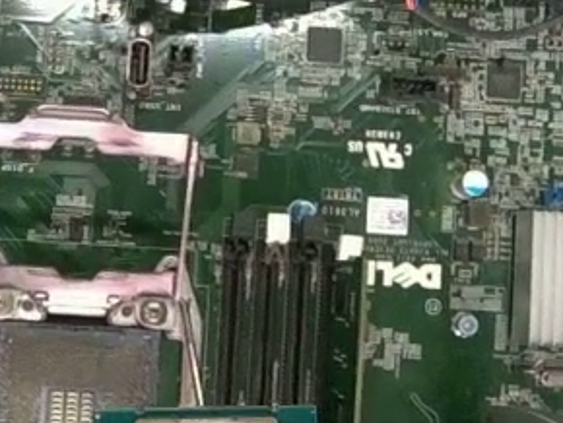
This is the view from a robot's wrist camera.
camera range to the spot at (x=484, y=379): 252 millimetres
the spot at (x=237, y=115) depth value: 243 millimetres
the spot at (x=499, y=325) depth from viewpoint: 254 millimetres
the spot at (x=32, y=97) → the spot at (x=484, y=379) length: 167 millimetres
